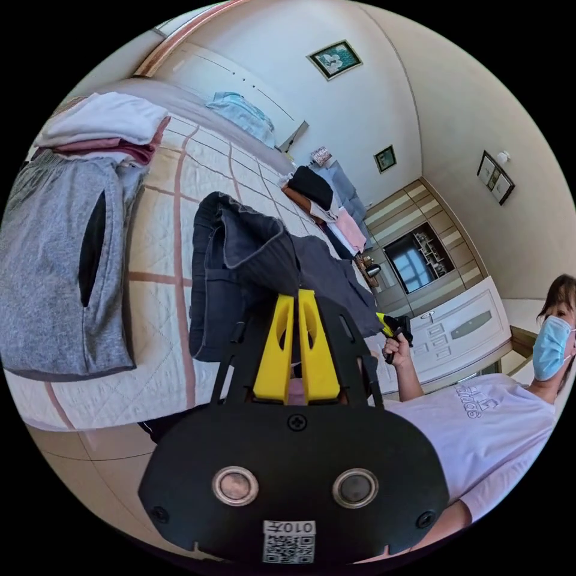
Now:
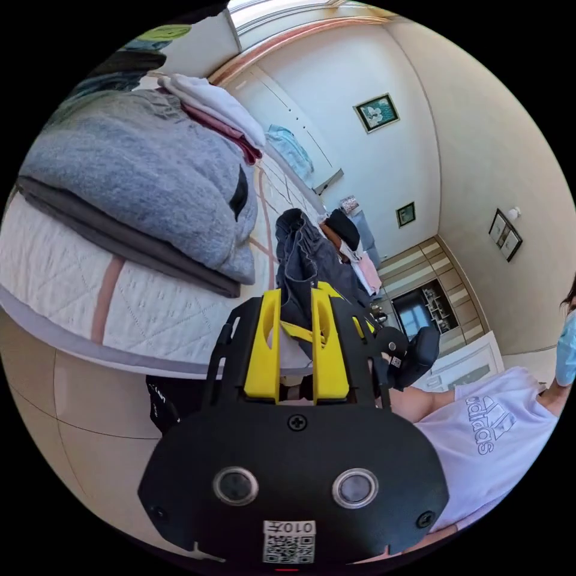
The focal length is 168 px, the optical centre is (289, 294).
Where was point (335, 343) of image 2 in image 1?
moved
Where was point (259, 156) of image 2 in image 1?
[152, 149]
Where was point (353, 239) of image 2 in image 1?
[324, 198]
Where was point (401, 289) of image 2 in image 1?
[391, 236]
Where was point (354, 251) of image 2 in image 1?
[327, 211]
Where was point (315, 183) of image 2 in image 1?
[278, 141]
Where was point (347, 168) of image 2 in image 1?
[311, 120]
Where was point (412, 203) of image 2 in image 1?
[390, 147]
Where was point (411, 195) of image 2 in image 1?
[388, 139]
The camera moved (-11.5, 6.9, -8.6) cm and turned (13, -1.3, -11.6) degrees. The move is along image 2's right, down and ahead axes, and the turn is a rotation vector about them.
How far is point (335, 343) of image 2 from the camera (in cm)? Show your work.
In image 1: it moved, so can't triangulate
Depth by eye ≈ 8.1 cm
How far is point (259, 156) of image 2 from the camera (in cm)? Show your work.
In image 1: (152, 149)
Lens distortion: too large to triangulate
Depth by eye ≈ 31.0 cm
